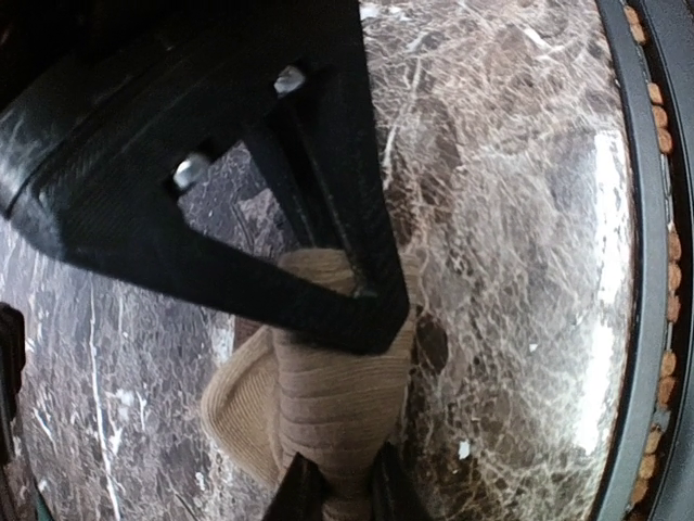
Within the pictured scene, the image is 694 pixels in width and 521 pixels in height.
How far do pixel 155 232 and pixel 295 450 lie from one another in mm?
66

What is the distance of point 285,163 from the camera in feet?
0.250

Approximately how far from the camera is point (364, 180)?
71mm

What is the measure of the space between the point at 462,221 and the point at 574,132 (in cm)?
4.5

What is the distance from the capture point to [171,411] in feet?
0.457

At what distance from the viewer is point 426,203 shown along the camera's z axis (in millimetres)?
108

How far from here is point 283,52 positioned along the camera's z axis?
0.161 feet

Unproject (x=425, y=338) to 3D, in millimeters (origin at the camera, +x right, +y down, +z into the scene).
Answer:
(25, 21, 101)

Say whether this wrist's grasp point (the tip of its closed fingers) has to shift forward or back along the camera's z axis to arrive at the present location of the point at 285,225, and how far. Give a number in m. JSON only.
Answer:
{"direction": "forward", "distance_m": 0.038}

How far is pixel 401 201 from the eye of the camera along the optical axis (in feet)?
0.364

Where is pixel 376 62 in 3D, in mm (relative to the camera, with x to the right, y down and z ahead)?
(14, -73, 124)

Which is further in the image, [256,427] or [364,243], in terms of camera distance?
[256,427]

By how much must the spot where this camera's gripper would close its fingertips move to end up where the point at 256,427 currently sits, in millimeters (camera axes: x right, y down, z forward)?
(-26, -3, 11)

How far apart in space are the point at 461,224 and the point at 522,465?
0.070 m

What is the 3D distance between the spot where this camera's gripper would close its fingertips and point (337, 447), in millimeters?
15

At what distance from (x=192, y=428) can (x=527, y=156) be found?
15.4 cm

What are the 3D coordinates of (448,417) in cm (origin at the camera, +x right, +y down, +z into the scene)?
(3.1, 4.3, 9.4)

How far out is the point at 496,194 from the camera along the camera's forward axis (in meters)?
0.099

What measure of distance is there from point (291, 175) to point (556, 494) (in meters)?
0.108

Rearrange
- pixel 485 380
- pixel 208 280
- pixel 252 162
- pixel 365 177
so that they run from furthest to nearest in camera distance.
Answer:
pixel 252 162, pixel 485 380, pixel 365 177, pixel 208 280

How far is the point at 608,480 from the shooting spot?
7.1 centimetres

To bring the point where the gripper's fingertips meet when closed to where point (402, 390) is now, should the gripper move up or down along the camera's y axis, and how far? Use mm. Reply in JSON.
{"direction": "up", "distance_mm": 19}

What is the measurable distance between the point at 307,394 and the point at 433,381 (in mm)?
38

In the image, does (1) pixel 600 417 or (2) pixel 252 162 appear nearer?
(1) pixel 600 417

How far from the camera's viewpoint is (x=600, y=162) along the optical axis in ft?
0.282

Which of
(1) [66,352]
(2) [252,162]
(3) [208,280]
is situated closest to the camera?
(3) [208,280]

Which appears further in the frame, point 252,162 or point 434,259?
point 252,162
